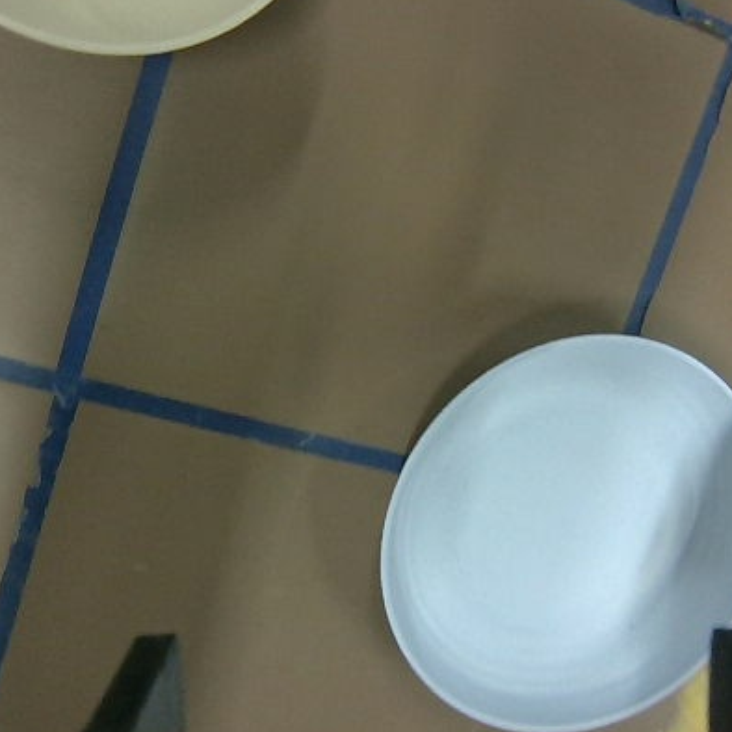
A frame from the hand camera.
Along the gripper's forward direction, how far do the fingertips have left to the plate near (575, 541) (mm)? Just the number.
265
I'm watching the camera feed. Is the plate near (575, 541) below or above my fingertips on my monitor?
above
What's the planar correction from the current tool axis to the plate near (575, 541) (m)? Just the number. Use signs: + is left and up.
-0.086, -0.074
